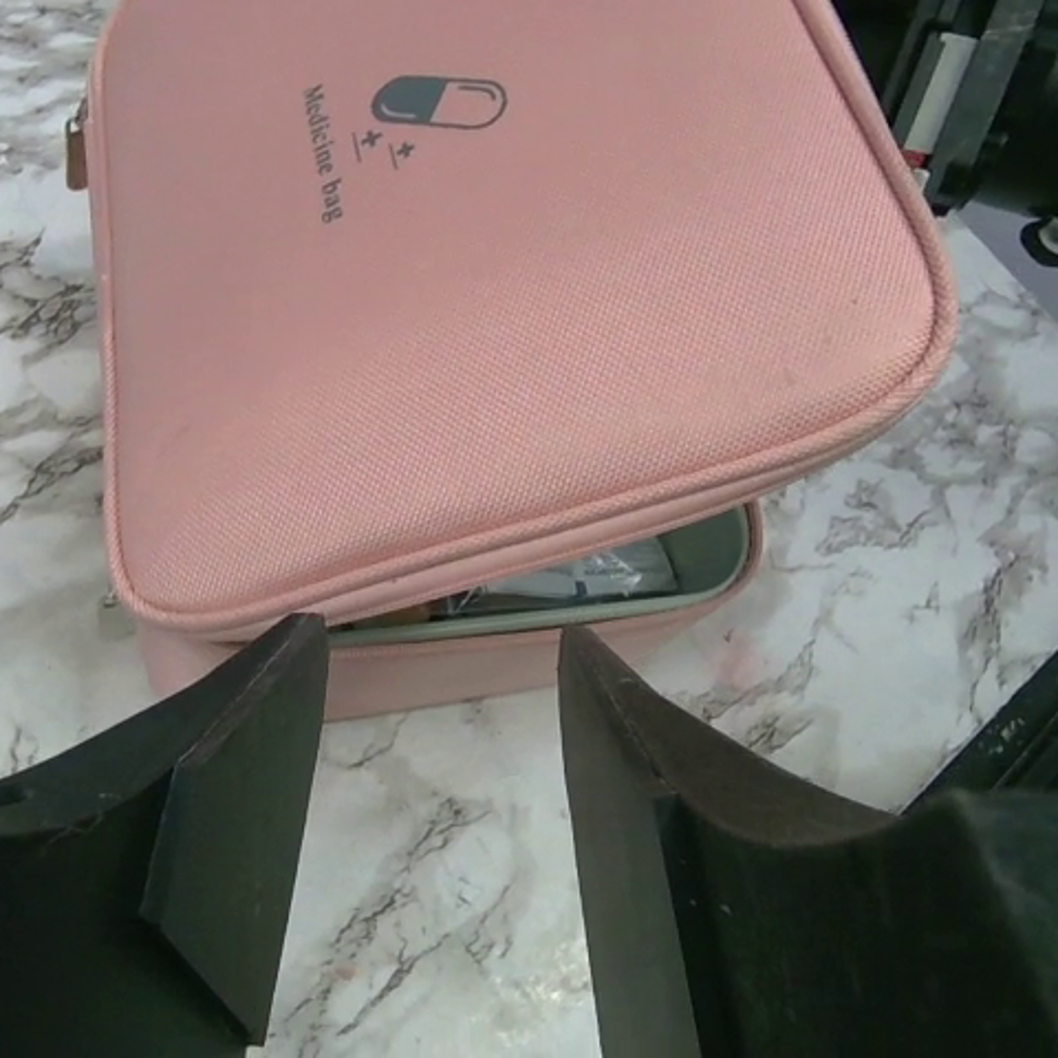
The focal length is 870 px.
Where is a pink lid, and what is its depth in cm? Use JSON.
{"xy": [488, 287], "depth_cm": 20.8}
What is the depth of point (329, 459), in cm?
20.3
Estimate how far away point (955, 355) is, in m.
0.552
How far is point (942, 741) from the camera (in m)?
0.409
